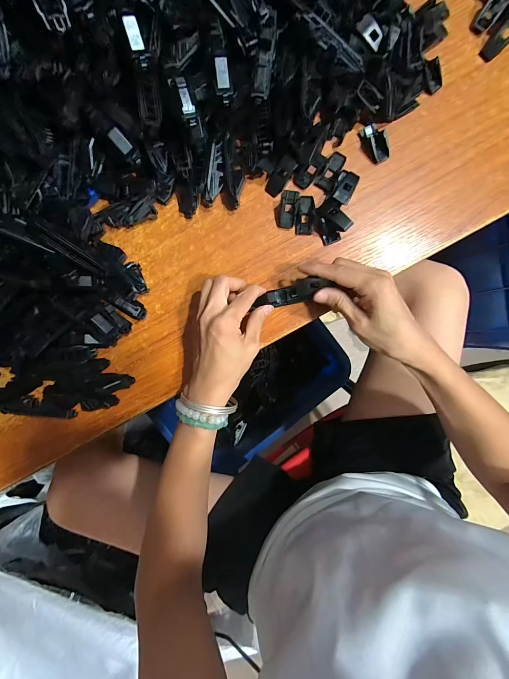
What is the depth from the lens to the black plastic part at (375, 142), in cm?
31.9
